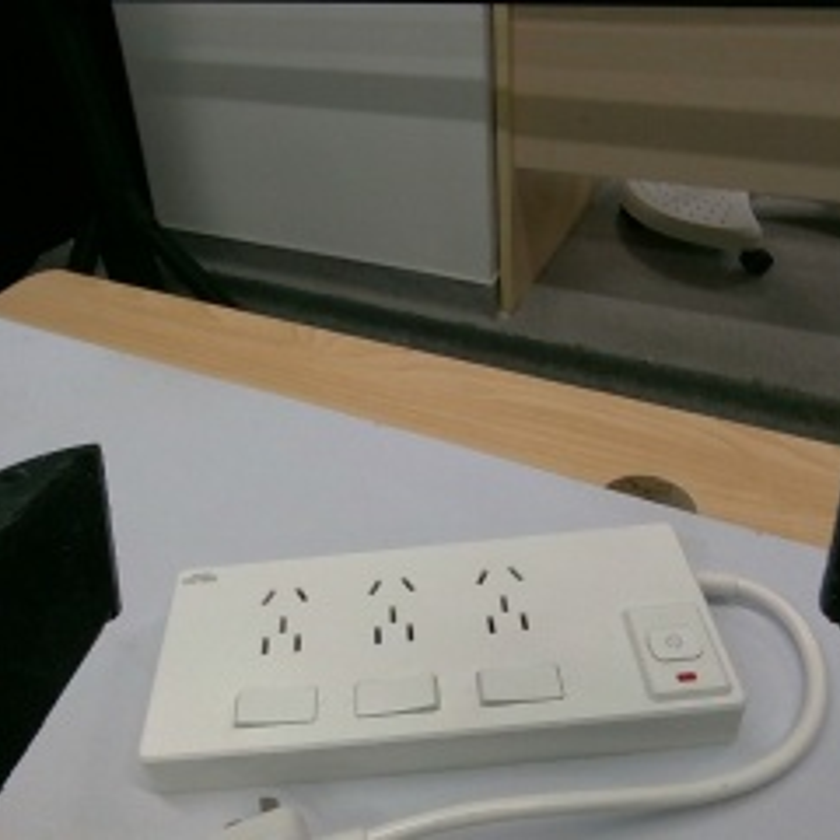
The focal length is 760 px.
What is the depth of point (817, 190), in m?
1.255
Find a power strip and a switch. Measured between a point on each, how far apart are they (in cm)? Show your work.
Power strip: at (467, 656), depth ≈ 28.3 cm
Switch: at (400, 694), depth ≈ 27.2 cm
Gap in the image plane ≈ 2.7 cm
Depth gap = 28.3 − 27.2 = 1.1 cm
Total distance = √(gap in the image plane² + depth gap²) = √(2.7² + 1.1²) = 2.9 cm
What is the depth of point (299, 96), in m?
1.531
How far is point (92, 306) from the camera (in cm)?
61.4
